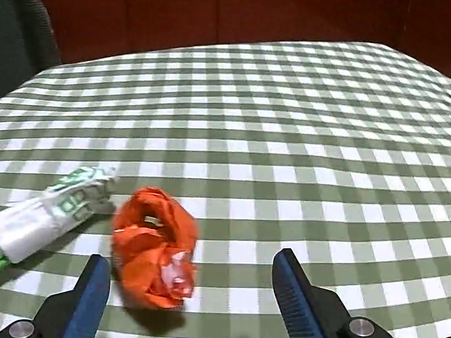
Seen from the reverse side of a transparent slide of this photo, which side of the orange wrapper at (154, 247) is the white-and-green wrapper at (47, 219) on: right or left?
Right.
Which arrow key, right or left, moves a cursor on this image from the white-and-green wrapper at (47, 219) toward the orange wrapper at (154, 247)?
Right.
